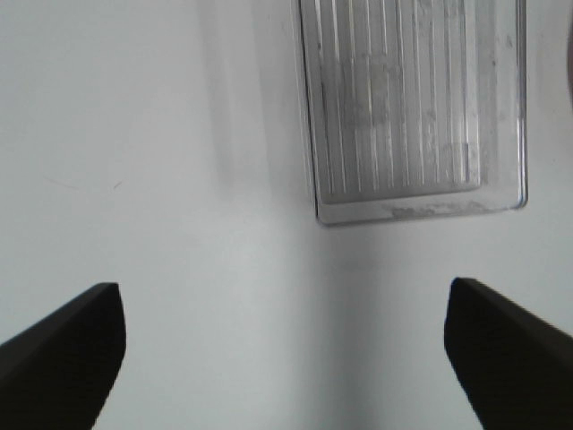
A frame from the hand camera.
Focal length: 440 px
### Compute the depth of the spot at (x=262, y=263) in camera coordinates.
Around 12.9 inches.

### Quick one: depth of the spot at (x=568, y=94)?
Somewhere near 12.5 inches.

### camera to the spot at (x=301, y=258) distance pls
Depth: 12.9 inches.

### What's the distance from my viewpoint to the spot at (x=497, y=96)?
12.4 inches from the camera.

